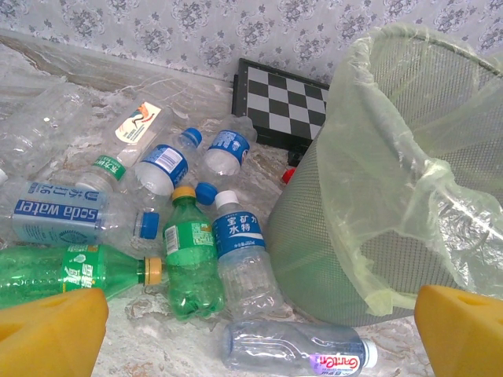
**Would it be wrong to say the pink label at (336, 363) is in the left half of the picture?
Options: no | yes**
yes

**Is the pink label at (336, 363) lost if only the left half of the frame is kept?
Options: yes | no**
yes

